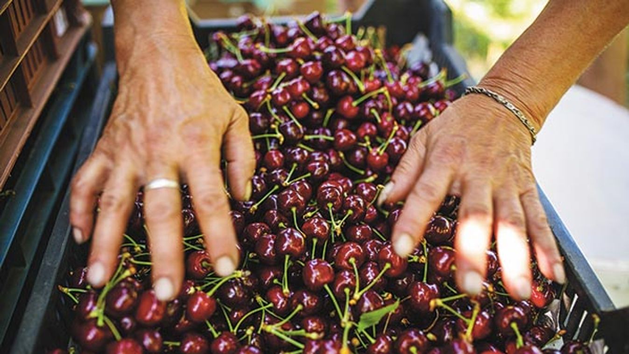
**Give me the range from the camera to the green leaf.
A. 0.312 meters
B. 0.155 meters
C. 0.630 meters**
C

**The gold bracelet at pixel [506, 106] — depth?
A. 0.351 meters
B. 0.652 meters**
B

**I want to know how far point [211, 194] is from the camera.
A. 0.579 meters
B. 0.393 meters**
A

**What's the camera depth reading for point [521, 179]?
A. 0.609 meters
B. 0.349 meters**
A

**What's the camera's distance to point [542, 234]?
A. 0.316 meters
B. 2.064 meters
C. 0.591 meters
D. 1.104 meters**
C

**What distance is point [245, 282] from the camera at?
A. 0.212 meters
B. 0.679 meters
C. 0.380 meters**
B

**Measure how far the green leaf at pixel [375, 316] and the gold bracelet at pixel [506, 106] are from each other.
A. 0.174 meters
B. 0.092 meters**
A

